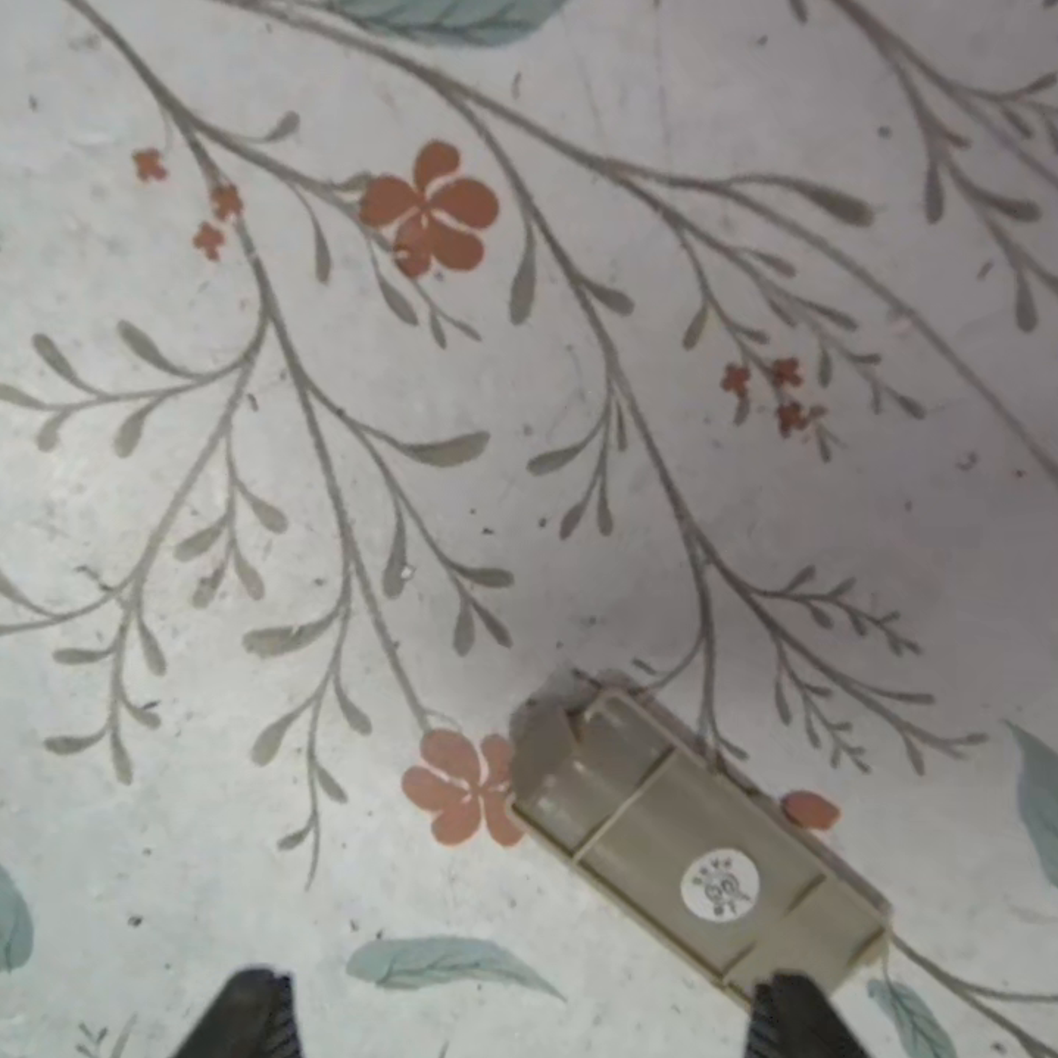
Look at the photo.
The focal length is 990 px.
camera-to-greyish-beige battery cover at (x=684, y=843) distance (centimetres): 13.8
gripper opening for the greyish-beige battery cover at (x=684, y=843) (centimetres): 2.5
